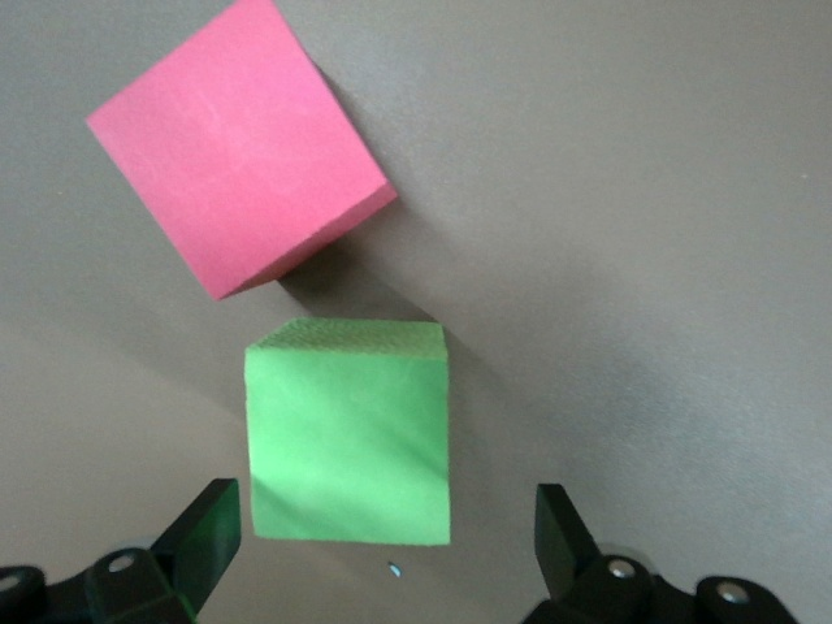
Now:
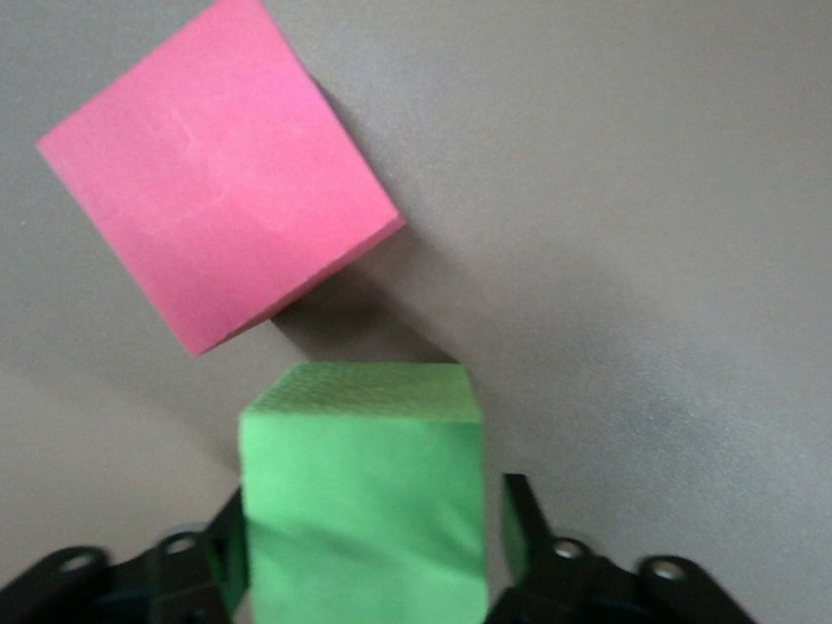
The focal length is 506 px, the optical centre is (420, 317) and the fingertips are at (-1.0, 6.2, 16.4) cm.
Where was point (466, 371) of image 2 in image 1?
[442, 327]
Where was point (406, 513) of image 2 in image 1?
[383, 434]
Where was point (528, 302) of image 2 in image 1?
[506, 267]
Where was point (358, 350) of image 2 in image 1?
[353, 310]
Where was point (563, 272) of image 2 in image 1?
[539, 241]
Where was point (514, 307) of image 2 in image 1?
[493, 272]
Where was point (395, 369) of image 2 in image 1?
[381, 324]
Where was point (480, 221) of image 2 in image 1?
[463, 194]
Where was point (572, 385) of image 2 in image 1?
[544, 342]
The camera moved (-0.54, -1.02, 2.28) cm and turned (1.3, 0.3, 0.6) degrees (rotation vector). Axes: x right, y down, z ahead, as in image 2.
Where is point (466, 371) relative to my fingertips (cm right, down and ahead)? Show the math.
Match in image 1: (442, 327)
Lens distortion: small
Corrected for the turn = (442, 327) rotated by (-1.3, -0.3, -0.6) degrees = (440, 338)
Disparity in y = 338 - 371 = -33 px
Pixels from centre = 338 - 317 = 21 px
Depth = (focal length * move down - pixels from centre * move ahead) / disparity = (506 * (-1.02) - 21 * 2.28) / (-33) = (-516.12 - 47.88) / (-33) = -564 / (-33) = 17.1 cm
Right of the camera = (x - centre x) * depth / focal length = (466 - 420) * 17.1 / 506 = 1.6 cm
Down from the camera = (y - centre y) * depth / focal length = (371 - 317) * 17.1 / 506 = 1.8 cm
From the fingertips = (right, down, depth) - fingertips = (1.6, 1.8, 17.1) - (-1.0, 6.2, 16.4) = (2.6, -4.4, 0.7) cm
Between the fingers? no
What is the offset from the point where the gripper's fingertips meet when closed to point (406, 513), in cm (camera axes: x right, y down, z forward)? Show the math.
Match in image 1: (383, 434)
Lens distortion: small
Corrected for the turn = (383, 434) rotated by (-1.3, -0.3, -0.6) degrees = (381, 447)
Disparity in y = 447 - 513 = -66 px
Pixels from centre = 447 - 317 = 130 px
Depth = (focal length * move down - pixels from centre * move ahead) / disparity = (506 * (-1.02) - 130 * 2.28) / (-66) = (-516.12 - 296.4) / (-66) = -812.52 / (-66) = 12.3 cm
Right of the camera = (x - centre x) * depth / focal length = (406 - 420) * 12.3 / 506 = -0.3 cm
Down from the camera = (y - centre y) * depth / focal length = (513 - 317) * 12.3 / 506 = 4.8 cm
From the fingertips = (right, down, depth) - fingertips = (-0.3, 4.8, 12.3) - (-1.0, 6.2, 16.4) = (0.7, -1.4, -4.1) cm
Between the fingers? maybe
